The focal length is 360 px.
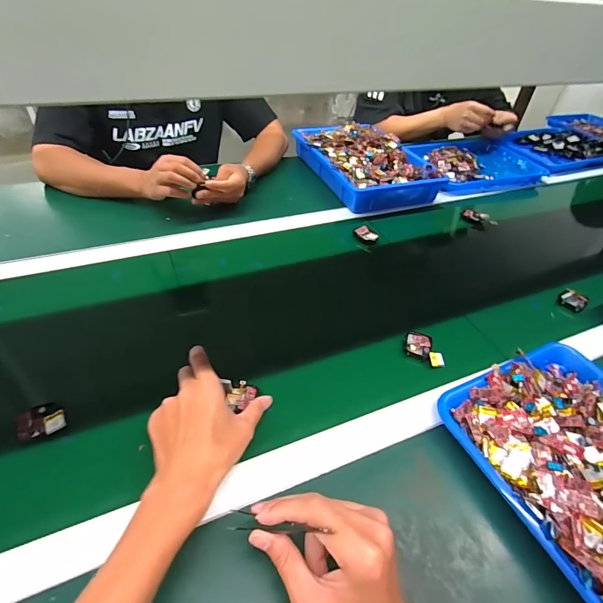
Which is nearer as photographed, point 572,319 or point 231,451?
point 231,451

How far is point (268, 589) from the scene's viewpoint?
1.083 ft

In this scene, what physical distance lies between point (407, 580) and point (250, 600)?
0.464 ft

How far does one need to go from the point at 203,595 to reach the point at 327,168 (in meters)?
0.755

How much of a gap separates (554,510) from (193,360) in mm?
381

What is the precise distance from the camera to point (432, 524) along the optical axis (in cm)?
38.0

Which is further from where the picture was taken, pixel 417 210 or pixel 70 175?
pixel 417 210

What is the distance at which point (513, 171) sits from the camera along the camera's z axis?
39.32 inches

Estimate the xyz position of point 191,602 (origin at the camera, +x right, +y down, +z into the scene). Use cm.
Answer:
(-9.2, 24.9, 31.5)

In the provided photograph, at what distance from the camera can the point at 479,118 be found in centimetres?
95.3

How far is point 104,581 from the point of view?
0.256 metres

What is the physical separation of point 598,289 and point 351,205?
45.6 centimetres

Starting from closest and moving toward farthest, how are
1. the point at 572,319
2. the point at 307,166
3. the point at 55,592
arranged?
the point at 55,592 → the point at 572,319 → the point at 307,166

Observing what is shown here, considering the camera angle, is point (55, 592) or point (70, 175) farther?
point (70, 175)

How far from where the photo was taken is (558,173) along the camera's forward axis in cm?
100.8

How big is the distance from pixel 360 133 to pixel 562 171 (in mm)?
591

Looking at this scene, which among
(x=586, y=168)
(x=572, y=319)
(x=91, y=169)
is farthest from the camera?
(x=586, y=168)

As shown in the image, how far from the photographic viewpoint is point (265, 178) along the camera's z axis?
0.906 meters

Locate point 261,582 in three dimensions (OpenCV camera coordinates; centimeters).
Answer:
(-3.6, 24.5, 33.2)

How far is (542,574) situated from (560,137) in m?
1.253

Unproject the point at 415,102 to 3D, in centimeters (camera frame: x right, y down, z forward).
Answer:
(35.7, -62.5, 111.9)

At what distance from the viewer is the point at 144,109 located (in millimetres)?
814

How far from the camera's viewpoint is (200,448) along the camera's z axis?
33.7 cm
